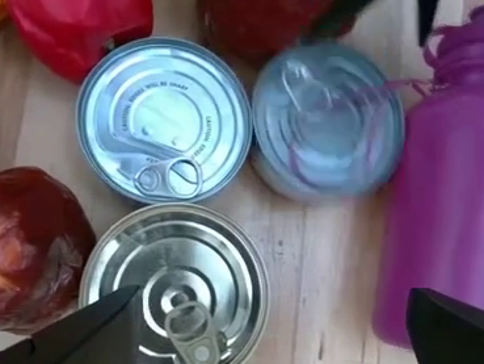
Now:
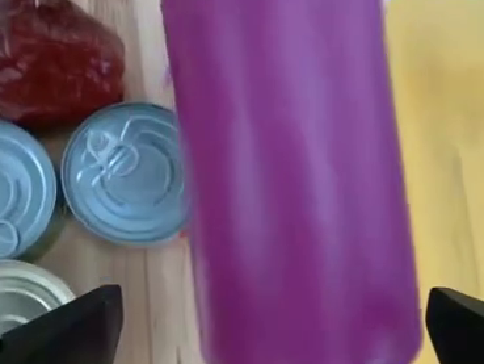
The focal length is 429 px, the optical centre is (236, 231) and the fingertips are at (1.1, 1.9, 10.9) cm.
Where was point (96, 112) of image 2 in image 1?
[298, 52]
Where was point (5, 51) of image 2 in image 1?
out of view
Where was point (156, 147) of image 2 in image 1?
[352, 98]
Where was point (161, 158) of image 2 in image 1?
[353, 112]
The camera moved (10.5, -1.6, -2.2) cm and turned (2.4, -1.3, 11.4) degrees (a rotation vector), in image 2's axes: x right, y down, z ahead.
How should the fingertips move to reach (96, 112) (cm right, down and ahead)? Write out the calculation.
Same point in image 1: (298, 52)
Lens distortion: small
Corrected for the turn = (298, 52) rotated by (-2.4, 1.3, -11.4) degrees = (272, 63)
Disparity in x = 272 − 96 = 176 px
Pixels from centre = 272 − 236 = 36 px
Depth = (focal length × move right − pixels from centre × move ahead) / disparity = (429 × 10.5 − 36 × (-2.2)) / 176 = (4504.5 − (-79.2)) / 176 = 4583.7 / 176 = 26.0 cm
Right of the camera = (x − centre x) × depth / focal length = (96 − 236) × 26.0 / 429 = -8.5 cm
Down from the camera = (y − centre y) × depth / focal length = (112 − 231) × 26.0 / 429 = -7.2 cm
From the fingertips = (right, down, depth) − fingertips = (-8.5, -7.2, 26.0) − (1.1, 1.9, 10.9) = (-9.6, -9.1, 15.1) cm
Is that point where the fingertips would close? no
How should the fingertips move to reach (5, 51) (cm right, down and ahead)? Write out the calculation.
Same point in image 1: out of view, so can't triangulate
Depth ≈ 21.4 cm
Right of the camera = (x − centre x) × depth / focal length = (5 − 236) × 21.4 / 429 = -11.5 cm
Down from the camera = (y − centre y) × depth / focal length = (51 − 231) × 21.4 / 429 = -9.0 cm
From the fingertips = (right, down, depth) − fingertips = (-11.5, -9.0, 21.4) − (1.1, 1.9, 10.9) = (-12.6, -10.9, 10.5) cm
Is that point where the fingertips would close? no
